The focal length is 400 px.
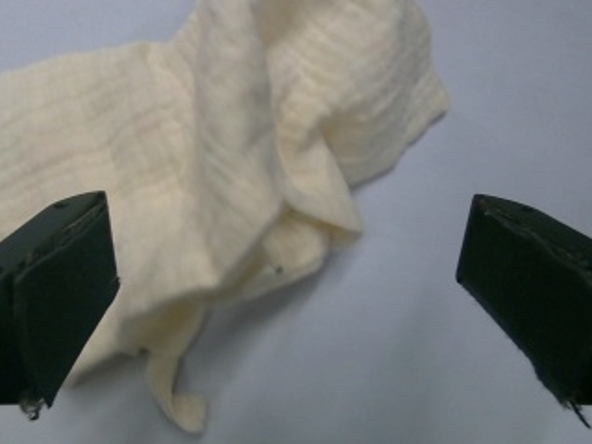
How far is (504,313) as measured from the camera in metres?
0.089

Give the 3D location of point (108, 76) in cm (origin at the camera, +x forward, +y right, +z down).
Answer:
(19.0, -9.3, -7.2)

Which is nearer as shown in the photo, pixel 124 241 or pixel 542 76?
pixel 124 241

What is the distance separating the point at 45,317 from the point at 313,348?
109 mm

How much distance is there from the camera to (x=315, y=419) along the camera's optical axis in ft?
0.485

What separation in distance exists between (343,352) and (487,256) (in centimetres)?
8.3

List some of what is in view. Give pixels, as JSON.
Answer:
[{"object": "crumpled cream cloth", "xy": [221, 167]}]

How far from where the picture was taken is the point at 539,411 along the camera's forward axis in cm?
16.3

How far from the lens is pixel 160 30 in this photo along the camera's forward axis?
206mm

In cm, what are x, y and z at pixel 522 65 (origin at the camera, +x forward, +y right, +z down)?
(23.5, 12.6, -8.8)

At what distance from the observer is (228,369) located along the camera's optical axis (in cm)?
15.0

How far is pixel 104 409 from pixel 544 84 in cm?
26.7

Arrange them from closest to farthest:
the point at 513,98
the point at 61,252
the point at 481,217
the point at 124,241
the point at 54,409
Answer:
the point at 61,252 → the point at 481,217 → the point at 54,409 → the point at 124,241 → the point at 513,98

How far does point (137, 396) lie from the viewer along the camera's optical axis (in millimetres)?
141

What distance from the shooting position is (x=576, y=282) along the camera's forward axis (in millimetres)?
71

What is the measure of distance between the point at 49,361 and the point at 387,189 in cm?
15.5

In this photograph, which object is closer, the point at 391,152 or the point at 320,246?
the point at 320,246

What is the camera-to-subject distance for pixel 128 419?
0.138 m
